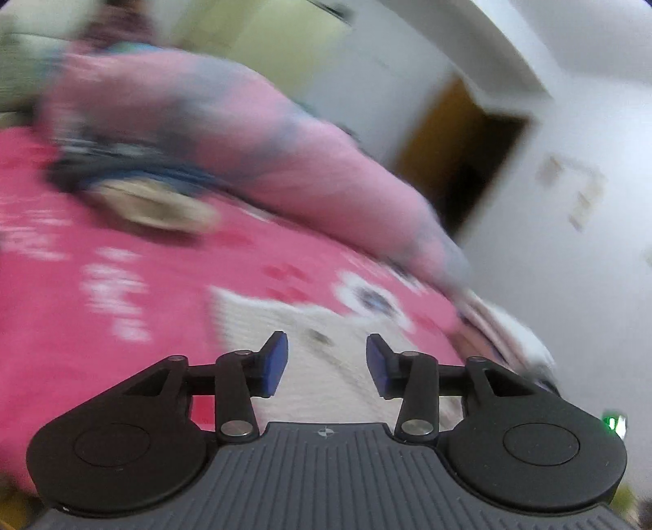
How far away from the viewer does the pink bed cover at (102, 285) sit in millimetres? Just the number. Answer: 296
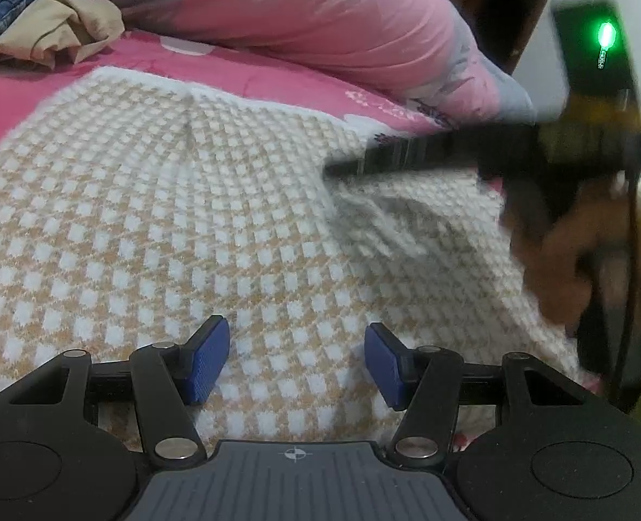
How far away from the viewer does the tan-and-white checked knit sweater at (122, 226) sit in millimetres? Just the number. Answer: 154
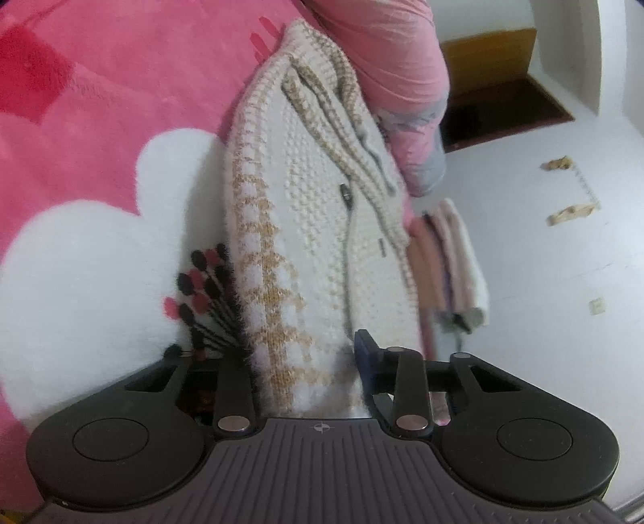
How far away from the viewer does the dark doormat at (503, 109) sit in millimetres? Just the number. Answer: 2110
